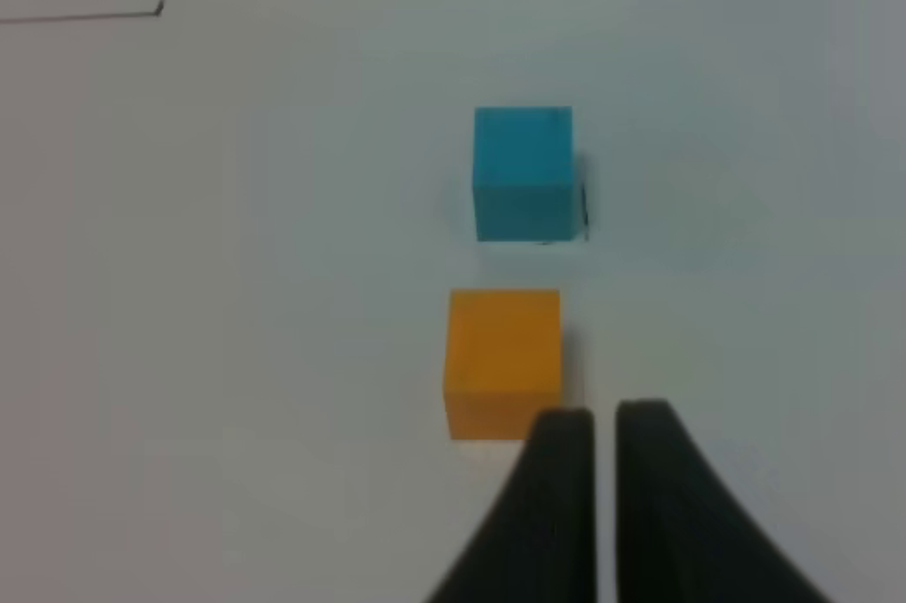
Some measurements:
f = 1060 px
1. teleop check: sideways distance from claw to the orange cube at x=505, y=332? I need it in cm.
left 1.5cm
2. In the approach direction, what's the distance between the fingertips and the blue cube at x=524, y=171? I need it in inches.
around 11.4in
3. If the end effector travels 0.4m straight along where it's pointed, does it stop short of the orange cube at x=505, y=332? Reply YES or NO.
NO
